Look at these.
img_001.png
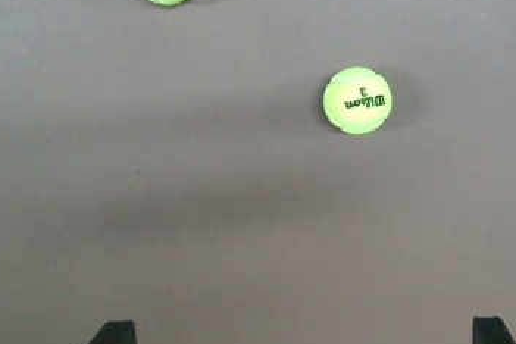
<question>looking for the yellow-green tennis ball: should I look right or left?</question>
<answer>right</answer>
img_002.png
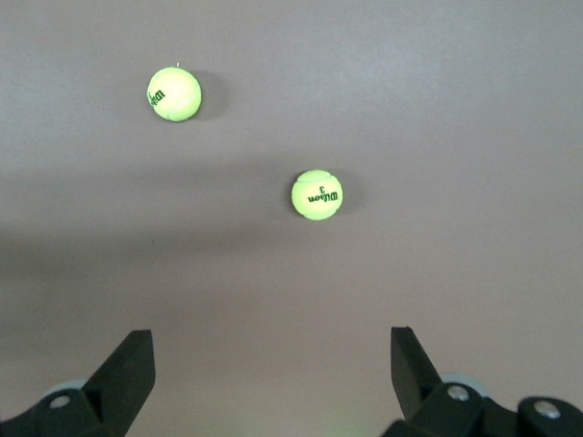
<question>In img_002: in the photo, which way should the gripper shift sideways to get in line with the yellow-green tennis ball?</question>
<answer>left</answer>
